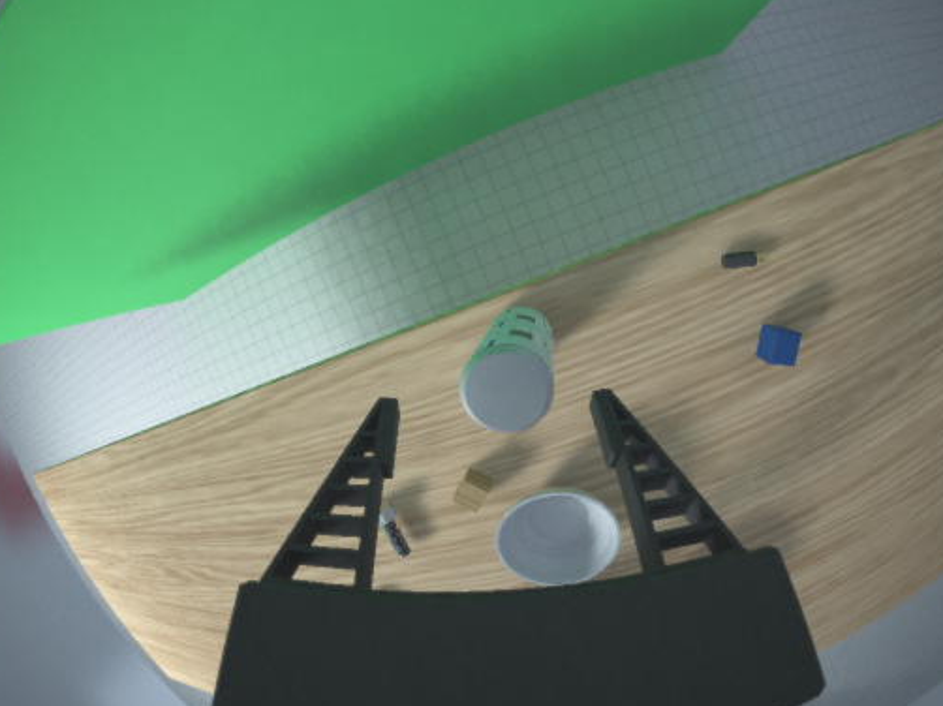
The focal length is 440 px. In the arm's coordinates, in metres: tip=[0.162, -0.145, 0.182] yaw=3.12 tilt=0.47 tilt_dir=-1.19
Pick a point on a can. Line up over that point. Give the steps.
Can: at (510, 372)
Spot straight below the gripper: (530, 293)
Gap right in the image ≈ -0.005 m
Gap up in the image ≈ -0.025 m
Image right, in the arm's axes = (cos(yaw), sin(yaw)) = (cos(3.12), sin(3.12)) = (-1.000, 0.022)
Image up, in the arm's axes = (-sin(yaw), cos(yaw)) = (-0.022, -1.000)
Move = gap right * image right + gap up * image up = -0.005 * (-1.000, 0.022) + (-0.025) * (-0.022, -1.000) = (0.006, 0.025) m
Target = tip + move = (0.162, -0.145) + (0.006, 0.025) = (0.168, -0.120) m
Length of the move = sqrt(0.006^2 + 0.025^2) = 0.026 m
Lined up before the move (within 0.02 m)? 0.026 >= 0.02, so no
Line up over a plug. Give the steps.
Plug: at (742, 260)
Spot straight below the gripper: (530, 293)
Gap right in the image ≈ 0.179 m
Gap up in the image ≈ 0.030 m
Image right, in the arm's axes = (cos(yaw), sin(yaw)) = (cos(3.12), sin(3.12)) = (-1.000, 0.022)
Image up, in the arm's axes = (-sin(yaw), cos(yaw)) = (-0.022, -1.000)
Move = gap right * image right + gap up * image up = 0.179 * (-1.000, 0.022) + 0.030 * (-0.022, -1.000) = (-0.180, -0.026) m
Target = tip + move = (0.162, -0.145) + (-0.180, -0.026) = (-0.018, -0.171) m
Length of the move = sqrt((-0.180)^2 + (-0.026)^2) = 0.182 m
Lined up before the move (within 0.02 m)? 0.182 >= 0.02, so no
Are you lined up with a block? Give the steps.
Block: at (472, 489)
Spot straight below the gripper: (530, 293)
Gap right in the image ≈ -0.048 m
Gap up in the image ≈ -0.172 m
Image right, in the arm's axes = (cos(yaw), sin(yaw)) = (cos(3.12), sin(3.12)) = (-1.000, 0.022)
Image up, in the arm's axes = (-sin(yaw), cos(yaw)) = (-0.022, -1.000)
Move = gap right * image right + gap up * image up = -0.048 * (-1.000, 0.022) + (-0.172) * (-0.022, -1.000) = (0.052, 0.171) m
Target = tip + move = (0.162, -0.145) + (0.052, 0.171) = (0.214, 0.026) m
Length of the move = sqrt(0.052^2 + 0.171^2) = 0.179 m
Lined up (within 0.02 m)? 0.179 >= 0.02, so no
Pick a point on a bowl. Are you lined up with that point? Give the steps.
Bowl: at (556, 536)
Spot straight below the gripper: (530, 293)
Gap right in the image ≈ 0.032 m
Gap up in the image ≈ -0.239 m
Image right, in the arm's axes = (cos(yaw), sin(yaw)) = (cos(3.12), sin(3.12)) = (-1.000, 0.022)
Image up, in the arm's axes = (-sin(yaw), cos(yaw)) = (-0.022, -1.000)
Move = gap right * image right + gap up * image up = 0.032 * (-1.000, 0.022) + (-0.239) * (-0.022, -1.000) = (-0.027, 0.240) m
Target = tip + move = (0.162, -0.145) + (-0.027, 0.240) = (0.135, 0.095) m
Length of the move = sqrt((-0.027)^2 + 0.240^2) = 0.242 m
Lined up (within 0.02 m)? 0.242 >= 0.02, so no
